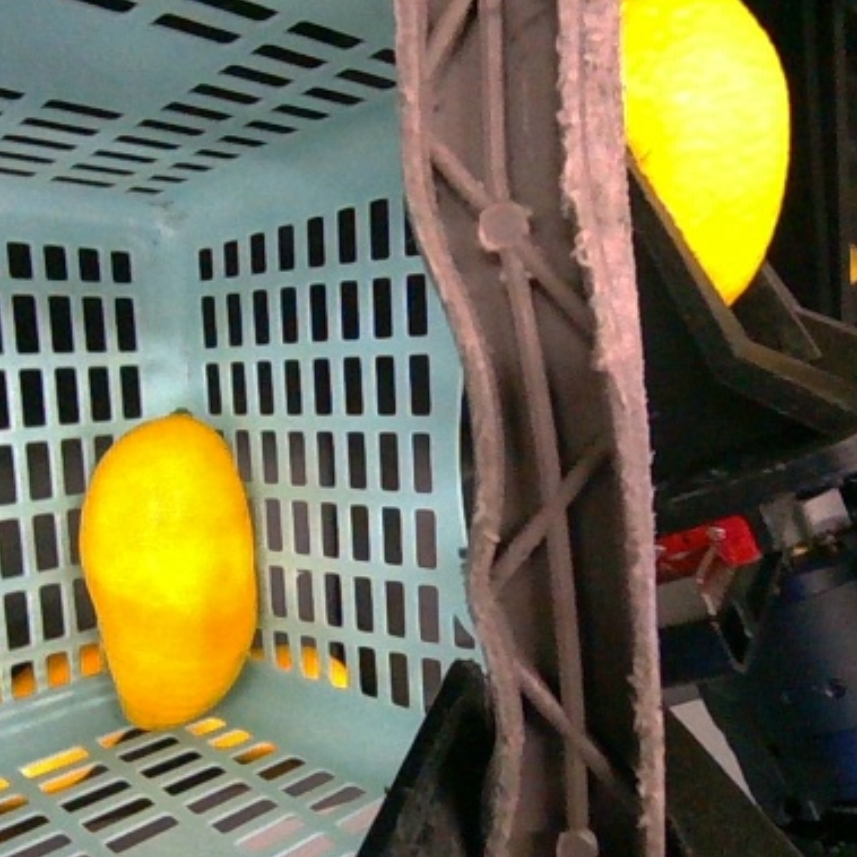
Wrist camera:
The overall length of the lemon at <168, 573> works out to 10.9 centimetres.
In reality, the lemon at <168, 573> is 5.9 centimetres wide.
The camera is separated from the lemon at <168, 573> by 31.1 centimetres.
